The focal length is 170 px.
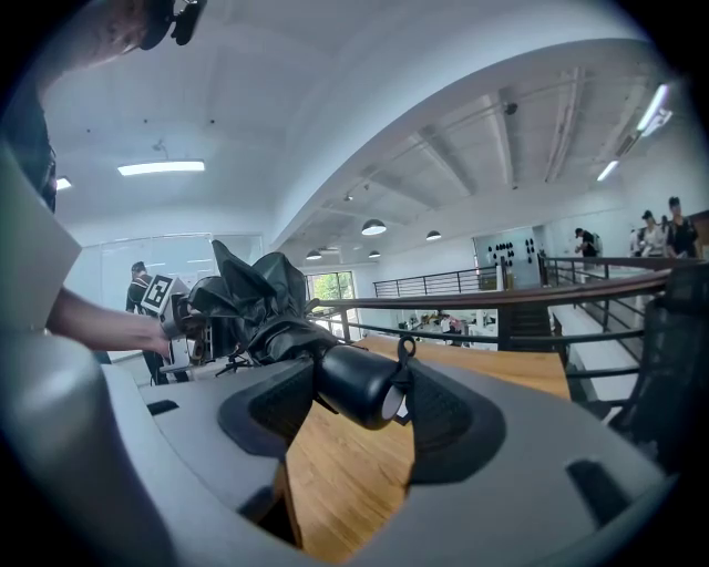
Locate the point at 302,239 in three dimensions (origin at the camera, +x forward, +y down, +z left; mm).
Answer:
(5865, -1489, 1995)

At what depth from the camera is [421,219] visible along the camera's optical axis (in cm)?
627.2

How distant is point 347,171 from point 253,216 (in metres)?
2.510

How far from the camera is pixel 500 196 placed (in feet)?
14.085

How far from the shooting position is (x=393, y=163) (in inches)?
131.17

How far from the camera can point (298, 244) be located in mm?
5790

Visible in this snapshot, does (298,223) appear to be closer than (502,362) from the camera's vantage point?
No

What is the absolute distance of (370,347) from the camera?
2.949 feet

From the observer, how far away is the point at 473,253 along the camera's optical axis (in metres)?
5.664

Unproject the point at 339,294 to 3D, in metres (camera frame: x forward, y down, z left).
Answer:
(7.102, 0.584, 0.770)

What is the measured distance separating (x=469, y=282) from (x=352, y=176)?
621.1 centimetres

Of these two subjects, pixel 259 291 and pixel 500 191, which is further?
pixel 500 191

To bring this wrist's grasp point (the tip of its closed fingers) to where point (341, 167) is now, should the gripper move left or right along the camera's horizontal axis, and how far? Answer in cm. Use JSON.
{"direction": "left", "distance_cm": 13.1}

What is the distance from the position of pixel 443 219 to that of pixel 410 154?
3.451 metres

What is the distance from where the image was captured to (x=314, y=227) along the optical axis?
5.912m

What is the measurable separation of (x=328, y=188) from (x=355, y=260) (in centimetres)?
531.3

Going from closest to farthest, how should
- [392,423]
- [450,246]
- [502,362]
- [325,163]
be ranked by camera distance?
[392,423] → [502,362] → [325,163] → [450,246]

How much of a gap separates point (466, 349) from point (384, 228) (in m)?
2.983

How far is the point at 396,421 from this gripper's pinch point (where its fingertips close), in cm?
42.1

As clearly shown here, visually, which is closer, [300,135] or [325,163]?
[325,163]

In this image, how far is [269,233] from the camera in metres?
3.088

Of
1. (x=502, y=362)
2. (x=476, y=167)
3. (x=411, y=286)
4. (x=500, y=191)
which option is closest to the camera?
(x=502, y=362)

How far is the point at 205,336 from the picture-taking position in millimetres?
220

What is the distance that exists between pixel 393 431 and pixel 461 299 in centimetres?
67.0

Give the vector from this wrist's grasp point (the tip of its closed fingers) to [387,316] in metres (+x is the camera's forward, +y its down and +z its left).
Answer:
(6.441, 1.380, -1.192)

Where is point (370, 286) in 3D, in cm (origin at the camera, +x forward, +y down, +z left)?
(785.8, 27.8, -61.6)

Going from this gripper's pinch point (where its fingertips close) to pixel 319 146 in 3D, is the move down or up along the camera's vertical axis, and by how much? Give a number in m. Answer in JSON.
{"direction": "up", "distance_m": 1.556}
